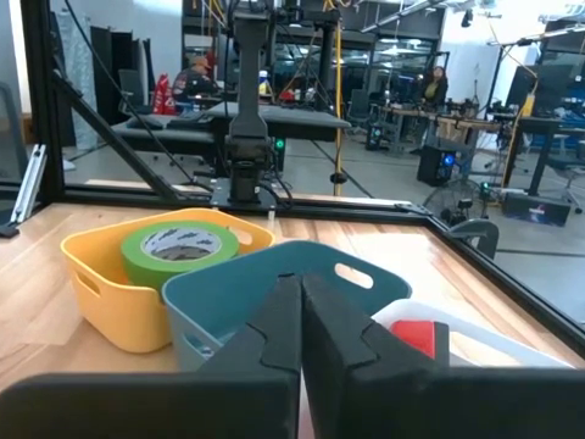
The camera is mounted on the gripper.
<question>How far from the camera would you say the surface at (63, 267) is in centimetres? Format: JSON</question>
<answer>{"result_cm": 48}</answer>
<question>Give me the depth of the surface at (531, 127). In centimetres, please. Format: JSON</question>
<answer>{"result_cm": 411}</answer>
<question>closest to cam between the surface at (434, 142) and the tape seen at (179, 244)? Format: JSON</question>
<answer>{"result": "tape seen at (179, 244)"}</answer>
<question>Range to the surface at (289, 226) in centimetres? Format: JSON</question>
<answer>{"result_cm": 73}</answer>
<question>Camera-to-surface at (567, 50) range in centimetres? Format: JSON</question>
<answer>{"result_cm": 515}</answer>
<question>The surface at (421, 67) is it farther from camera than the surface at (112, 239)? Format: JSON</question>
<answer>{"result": true}</answer>
